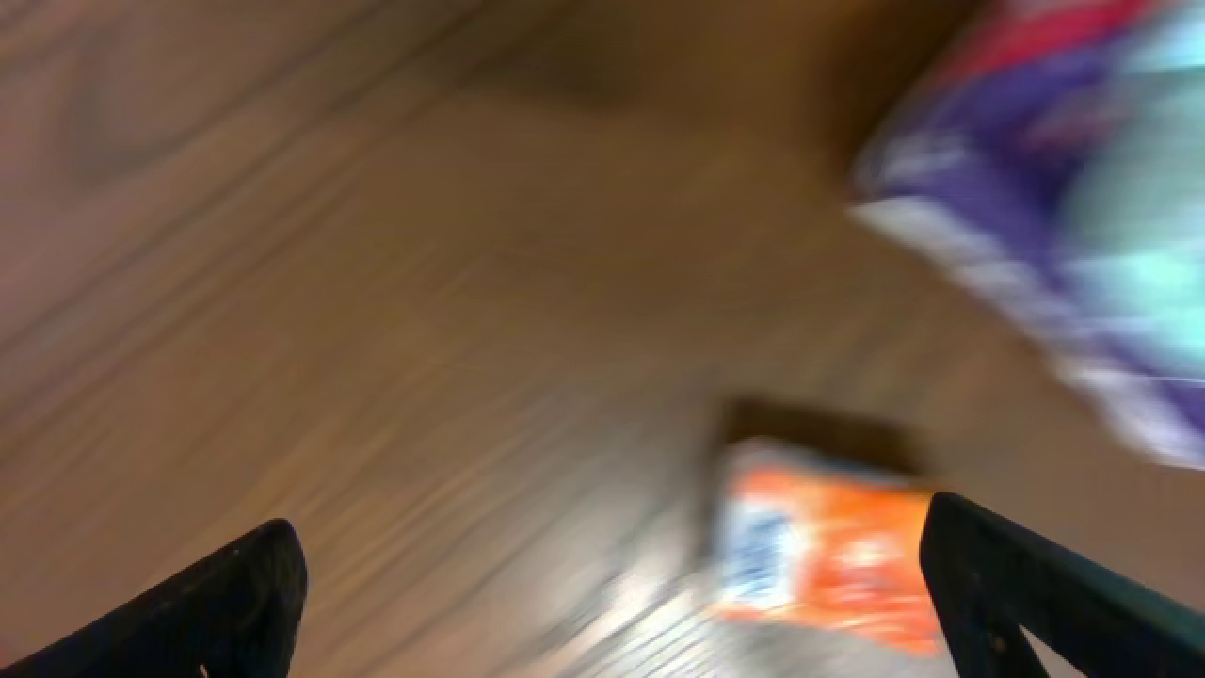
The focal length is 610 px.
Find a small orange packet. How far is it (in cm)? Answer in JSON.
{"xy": [821, 518], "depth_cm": 18.8}
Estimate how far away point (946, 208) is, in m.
0.159
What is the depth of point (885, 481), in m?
0.193
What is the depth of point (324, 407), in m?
0.224
